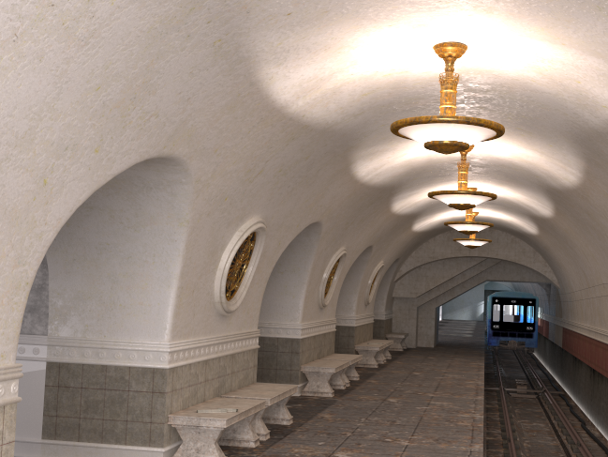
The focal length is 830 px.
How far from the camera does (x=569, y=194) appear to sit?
13.1 m

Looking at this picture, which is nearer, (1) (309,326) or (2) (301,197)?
(2) (301,197)

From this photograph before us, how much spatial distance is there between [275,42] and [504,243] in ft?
67.4

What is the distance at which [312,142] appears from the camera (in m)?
9.35

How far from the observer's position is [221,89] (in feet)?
21.8

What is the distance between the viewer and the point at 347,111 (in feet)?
29.3

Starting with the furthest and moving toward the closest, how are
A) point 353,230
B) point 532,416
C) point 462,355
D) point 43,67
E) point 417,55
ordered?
point 462,355 → point 532,416 → point 353,230 → point 417,55 → point 43,67

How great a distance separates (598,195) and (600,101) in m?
4.17

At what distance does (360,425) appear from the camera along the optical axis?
36.7 ft

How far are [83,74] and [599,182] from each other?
25.3 feet

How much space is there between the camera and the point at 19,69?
462 centimetres

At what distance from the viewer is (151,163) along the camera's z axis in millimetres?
7285

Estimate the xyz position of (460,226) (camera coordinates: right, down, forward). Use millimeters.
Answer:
(3124, -39, 16425)

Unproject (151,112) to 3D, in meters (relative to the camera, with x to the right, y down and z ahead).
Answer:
(-1.09, -0.83, 6.10)

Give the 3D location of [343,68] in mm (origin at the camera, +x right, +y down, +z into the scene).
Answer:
(358, -1443, 7522)

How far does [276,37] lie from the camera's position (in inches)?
248

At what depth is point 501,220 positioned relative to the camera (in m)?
22.6

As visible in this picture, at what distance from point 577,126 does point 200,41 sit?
4.87 metres

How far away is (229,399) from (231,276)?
143cm

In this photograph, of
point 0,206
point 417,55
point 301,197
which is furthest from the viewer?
point 301,197

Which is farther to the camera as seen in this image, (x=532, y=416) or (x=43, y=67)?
(x=532, y=416)

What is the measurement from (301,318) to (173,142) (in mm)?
7863
